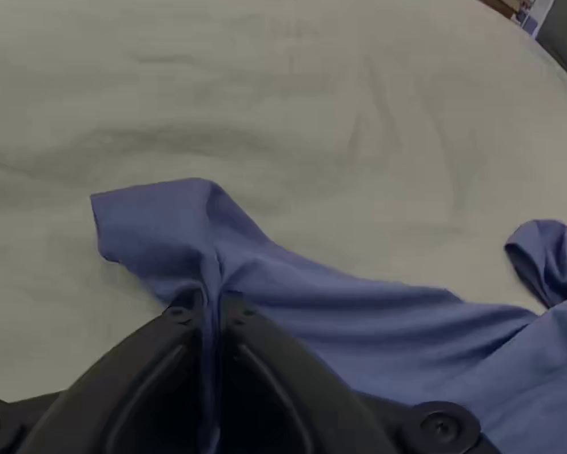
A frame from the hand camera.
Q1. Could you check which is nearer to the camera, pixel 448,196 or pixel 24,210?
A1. It looks like pixel 24,210 is nearer.

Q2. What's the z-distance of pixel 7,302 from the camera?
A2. Pixel 7,302 sits about 10.1 cm away.

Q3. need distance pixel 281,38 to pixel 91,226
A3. I'd say 23.4 cm.

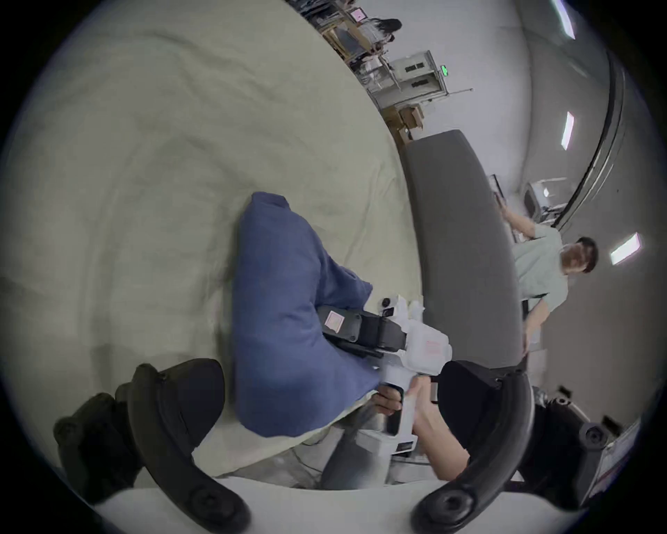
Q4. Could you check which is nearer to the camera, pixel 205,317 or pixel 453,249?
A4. It looks like pixel 205,317 is nearer.

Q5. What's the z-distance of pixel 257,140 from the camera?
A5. Pixel 257,140 sits about 19.0 cm away.

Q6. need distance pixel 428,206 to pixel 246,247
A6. I'd say 111.4 cm.

